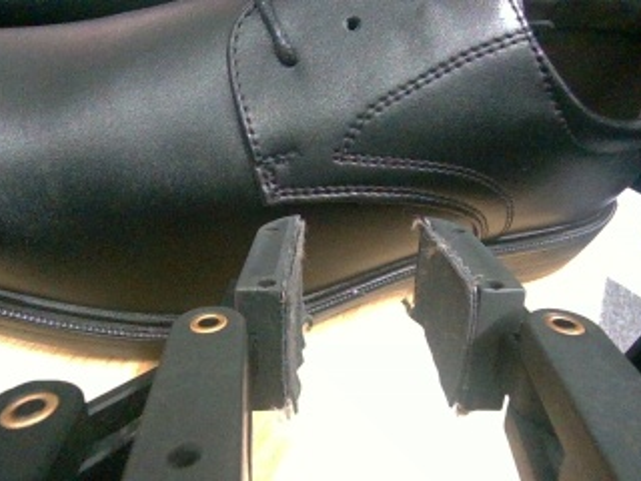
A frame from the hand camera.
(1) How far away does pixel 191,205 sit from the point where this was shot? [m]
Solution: 0.11
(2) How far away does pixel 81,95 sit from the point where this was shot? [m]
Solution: 0.11
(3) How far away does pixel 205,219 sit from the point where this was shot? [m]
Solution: 0.11
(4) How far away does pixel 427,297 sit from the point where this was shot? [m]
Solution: 0.09
